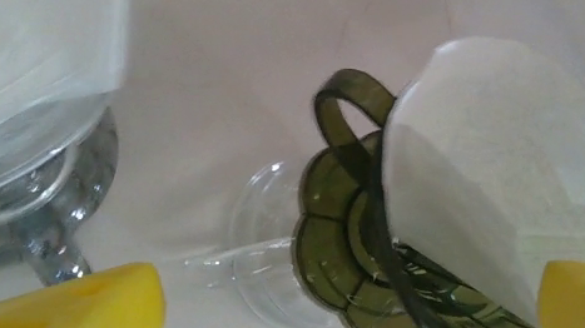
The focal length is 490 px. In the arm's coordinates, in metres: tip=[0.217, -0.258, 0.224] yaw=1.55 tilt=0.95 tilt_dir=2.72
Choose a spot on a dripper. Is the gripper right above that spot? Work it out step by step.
Dripper: at (355, 269)
Spot straight below the gripper: (166, 304)
Offset right in the image ≈ 0.060 m
Offset up in the image ≈ 0.012 m
Image right, in the arm's axes = (cos(yaw), sin(yaw)) = (cos(1.55), sin(1.55)) = (0.021, 1.000)
Image up, in the arm's axes = (-sin(yaw), cos(yaw)) = (-1.000, 0.021)
Move = offset right * image right + offset up * image up = 0.060 * (0.021, 1.000) + 0.012 * (-1.000, 0.021) = (-0.011, 0.060) m
Goal = tip + move = (0.217, -0.258) + (-0.011, 0.060) = (0.206, -0.198) m
Distance to move = sqrt((-0.011)^2 + 0.060^2) = 0.061 m
Lined up (within 0.02 m)? 0.061 >= 0.02, so no
